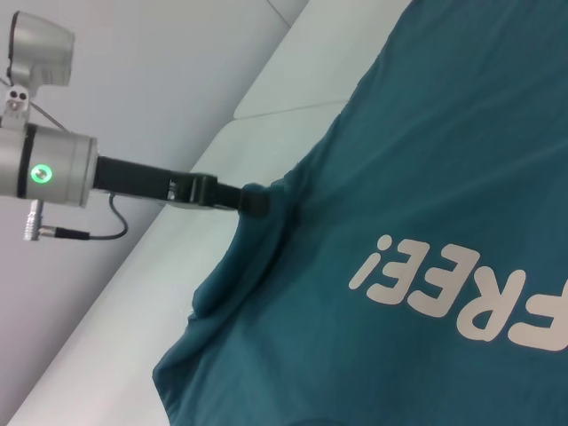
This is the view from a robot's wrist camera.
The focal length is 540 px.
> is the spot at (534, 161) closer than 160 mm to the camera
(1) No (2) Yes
(1) No
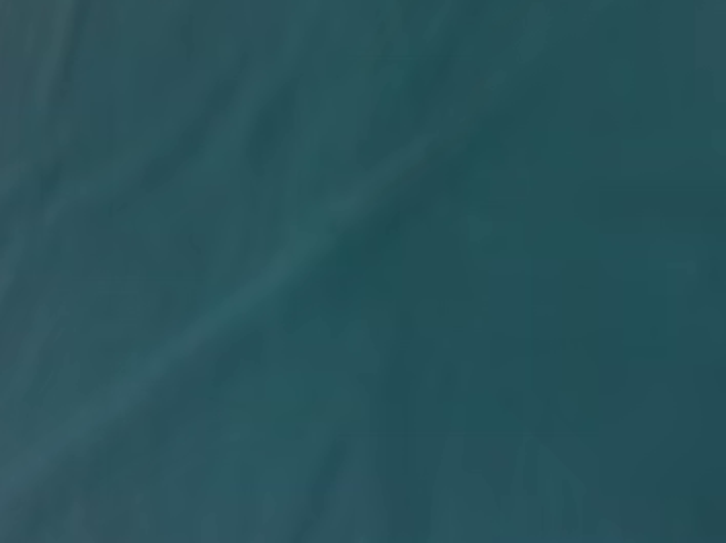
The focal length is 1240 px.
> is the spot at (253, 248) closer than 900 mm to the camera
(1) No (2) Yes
(2) Yes
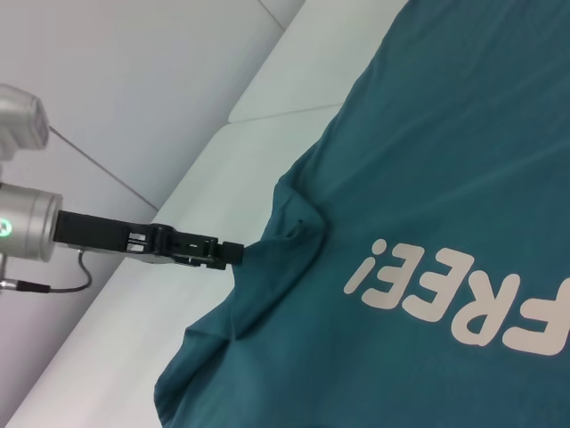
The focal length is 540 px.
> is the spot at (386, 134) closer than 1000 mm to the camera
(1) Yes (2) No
(1) Yes
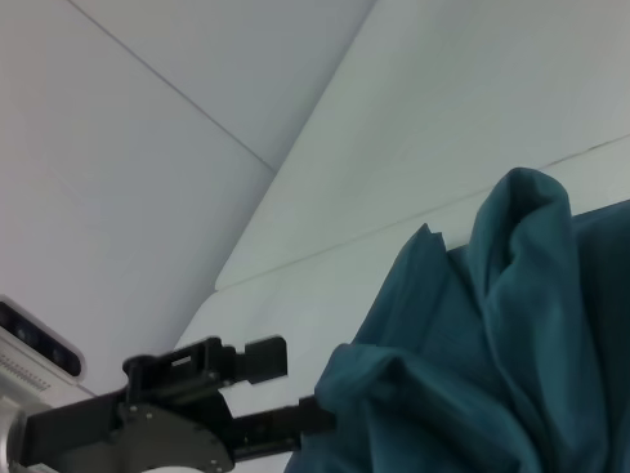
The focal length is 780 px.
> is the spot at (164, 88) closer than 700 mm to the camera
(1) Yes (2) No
(2) No
